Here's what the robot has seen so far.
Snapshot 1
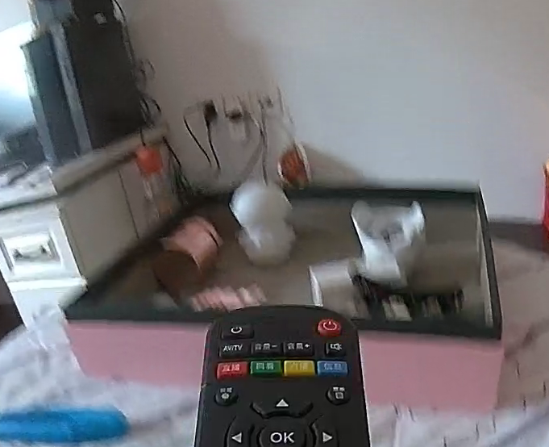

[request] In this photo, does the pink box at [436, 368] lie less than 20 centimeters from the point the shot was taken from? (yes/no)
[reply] no
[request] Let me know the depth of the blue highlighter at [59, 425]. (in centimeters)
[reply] 26.2 centimeters
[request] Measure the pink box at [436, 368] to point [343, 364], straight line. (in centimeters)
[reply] 13.6 centimeters
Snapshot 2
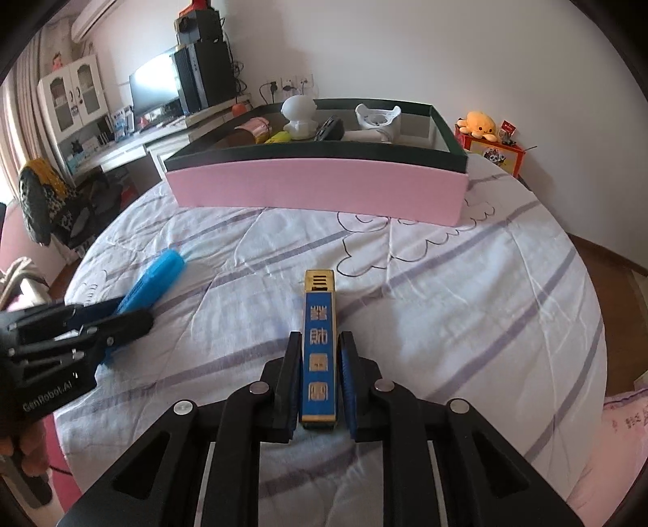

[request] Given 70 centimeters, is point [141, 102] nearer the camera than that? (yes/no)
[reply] no
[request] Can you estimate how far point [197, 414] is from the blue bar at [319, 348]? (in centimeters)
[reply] 5.5 centimeters
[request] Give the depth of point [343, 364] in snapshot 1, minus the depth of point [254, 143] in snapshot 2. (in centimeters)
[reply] -16.1 centimeters
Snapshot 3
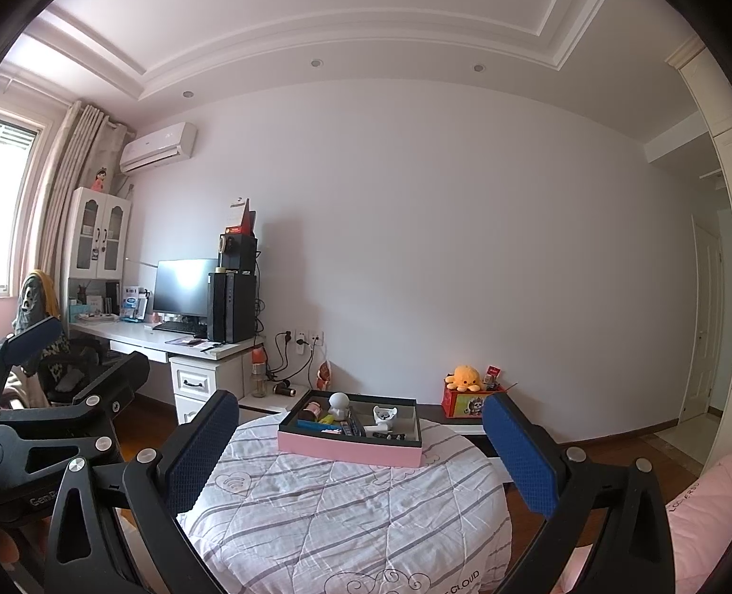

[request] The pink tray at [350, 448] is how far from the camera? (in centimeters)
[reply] 49.3 centimeters
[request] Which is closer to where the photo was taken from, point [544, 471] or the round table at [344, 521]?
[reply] point [544, 471]
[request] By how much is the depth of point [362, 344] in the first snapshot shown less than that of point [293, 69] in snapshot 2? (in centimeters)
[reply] 68.7 centimeters
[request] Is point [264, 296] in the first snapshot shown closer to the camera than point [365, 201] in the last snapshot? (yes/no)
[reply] yes
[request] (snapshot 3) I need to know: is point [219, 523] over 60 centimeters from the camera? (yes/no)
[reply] no
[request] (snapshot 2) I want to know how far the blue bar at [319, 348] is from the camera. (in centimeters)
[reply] 10.0 centimeters
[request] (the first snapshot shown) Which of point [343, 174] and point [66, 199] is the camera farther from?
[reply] point [343, 174]
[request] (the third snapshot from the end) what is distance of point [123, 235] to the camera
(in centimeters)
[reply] 130.0 centimeters
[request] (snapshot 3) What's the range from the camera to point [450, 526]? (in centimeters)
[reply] 30.5 centimeters
